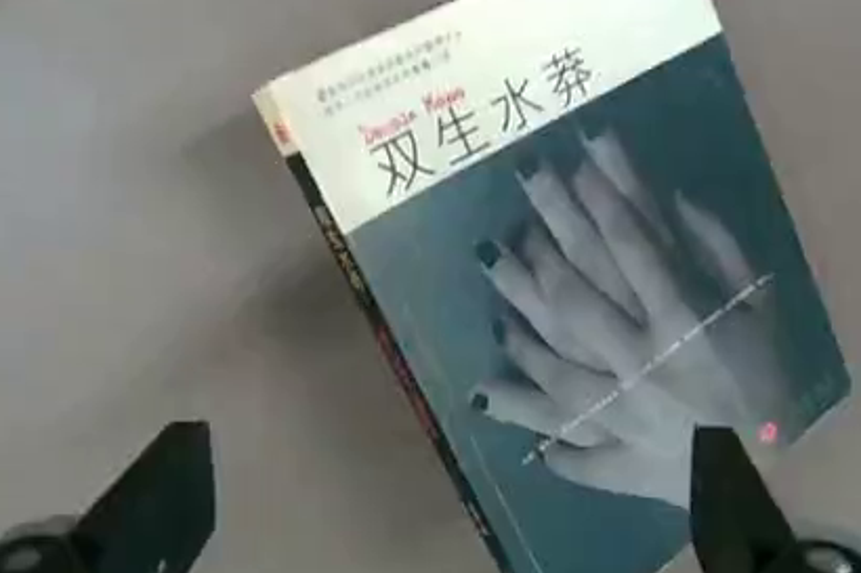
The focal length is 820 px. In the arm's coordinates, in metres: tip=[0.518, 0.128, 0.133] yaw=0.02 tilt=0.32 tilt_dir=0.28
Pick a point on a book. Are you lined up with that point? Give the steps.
Book: pixel (534, 177)
Where the gripper would land: (381, 328)
Offset right in the picture: about 0.054 m
Offset up in the picture: about 0.044 m
Picture right, in the arm's axes = (cos(yaw), sin(yaw)) = (cos(0.02), sin(0.02)) = (1.000, 0.020)
Picture up, in the arm's axes = (-sin(yaw), cos(yaw)) = (-0.020, 1.000)
Move = offset right * picture right + offset up * picture up = 0.054 * (1.000, 0.020) + 0.044 * (-0.020, 1.000) = (0.053, 0.045) m
New position = tip + move = (0.518, 0.128) + (0.053, 0.045) = (0.571, 0.173) m
Length of the move = sqrt(0.053^2 + 0.045^2) = 0.070 m
Lined up (within 0.02 m)? 0.070 >= 0.02, so no
